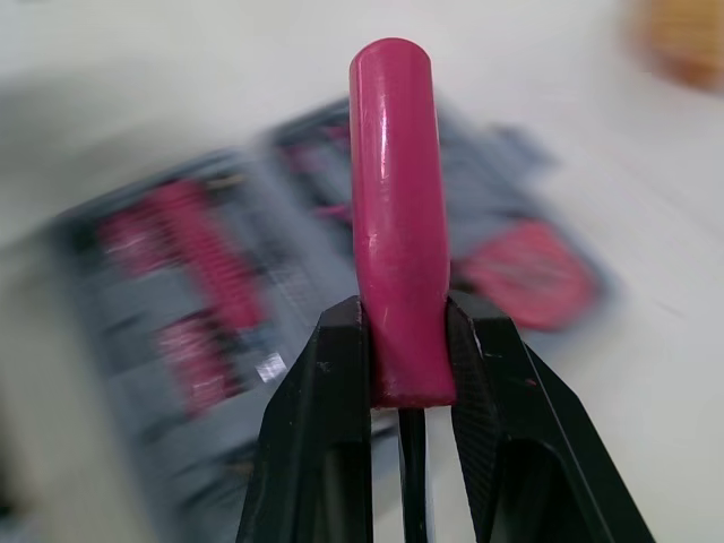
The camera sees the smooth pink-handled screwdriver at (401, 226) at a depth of 92 mm.
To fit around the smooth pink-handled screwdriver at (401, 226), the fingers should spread 20 mm.
